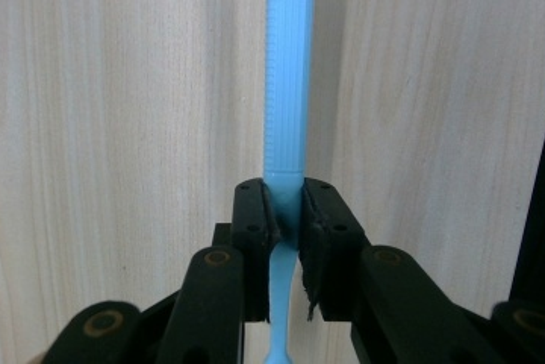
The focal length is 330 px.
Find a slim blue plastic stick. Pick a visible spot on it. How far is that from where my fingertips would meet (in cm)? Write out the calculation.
Where the fingertips would meet: pixel (283, 204), depth ≈ 11.4 cm
Slim blue plastic stick: pixel (292, 129), depth ≈ 8.9 cm
Ahead = object depth - fingertip depth = 8.9 - 11.4 = -2.5 cm
Right of the fingertips ≈ 0.0 cm
Down from the fingertips ≈ -2.2 cm
Distance = sqrt(ahead^2 + right^2 + down^2) = sqrt((-2.5)^2 + 0.0^2 + (-2.2)^2) = 3.3 cm
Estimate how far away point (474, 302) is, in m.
0.155
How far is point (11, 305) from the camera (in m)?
0.174
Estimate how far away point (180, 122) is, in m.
0.147
